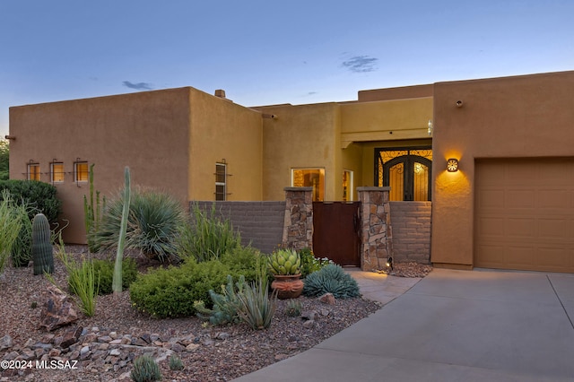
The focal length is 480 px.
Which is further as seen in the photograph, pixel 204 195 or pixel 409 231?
pixel 204 195

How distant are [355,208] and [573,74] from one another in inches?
207

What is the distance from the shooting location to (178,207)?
448 inches

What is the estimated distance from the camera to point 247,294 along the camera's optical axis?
5.76m

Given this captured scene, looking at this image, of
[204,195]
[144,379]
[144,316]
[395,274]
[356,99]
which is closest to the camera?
[144,379]

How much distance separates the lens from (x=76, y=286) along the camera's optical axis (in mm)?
7168

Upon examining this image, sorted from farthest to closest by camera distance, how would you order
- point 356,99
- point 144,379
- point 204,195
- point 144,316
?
point 356,99, point 204,195, point 144,316, point 144,379

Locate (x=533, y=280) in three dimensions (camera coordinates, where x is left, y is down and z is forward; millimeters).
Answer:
(-4790, 1736, 9414)

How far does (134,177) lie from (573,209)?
11.1 meters

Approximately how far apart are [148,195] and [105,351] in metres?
6.13

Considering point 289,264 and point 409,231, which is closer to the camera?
point 289,264

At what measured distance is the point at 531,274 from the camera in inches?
396

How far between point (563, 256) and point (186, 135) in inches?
375

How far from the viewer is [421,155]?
16562 millimetres

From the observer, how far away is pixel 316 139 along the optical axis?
15930 millimetres

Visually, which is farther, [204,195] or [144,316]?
[204,195]

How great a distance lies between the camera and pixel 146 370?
4.26 meters

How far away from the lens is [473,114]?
35.0 ft

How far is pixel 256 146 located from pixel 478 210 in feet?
26.0

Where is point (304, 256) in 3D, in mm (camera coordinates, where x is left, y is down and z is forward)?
(-323, 1218, 8938)

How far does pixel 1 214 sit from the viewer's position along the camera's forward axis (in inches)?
329

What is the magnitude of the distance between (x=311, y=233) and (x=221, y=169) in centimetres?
474

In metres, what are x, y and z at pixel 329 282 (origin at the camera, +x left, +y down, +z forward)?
(-0.67, 1.43, 7.59)
